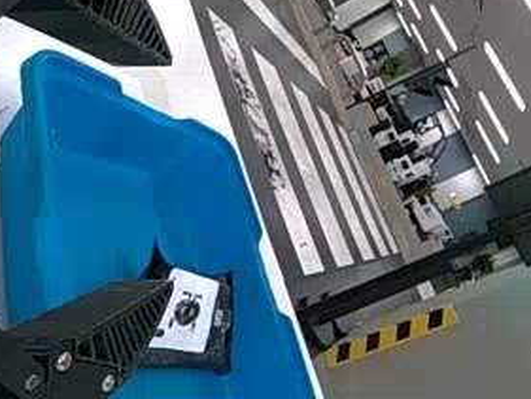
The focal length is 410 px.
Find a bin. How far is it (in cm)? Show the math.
Pixel: (121, 176)
Endpoints: (5, 232), (258, 220)
Span in pixels = √((258 - 5)² + (232 - 220)²) = 253 px
True span ≈ 22.5 cm
Depth = focal length × true span / span in pixels = 410 × 22.5 / 253 = 36.5 cm
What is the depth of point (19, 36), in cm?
36.0
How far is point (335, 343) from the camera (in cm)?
256.9
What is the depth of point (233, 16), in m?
3.923
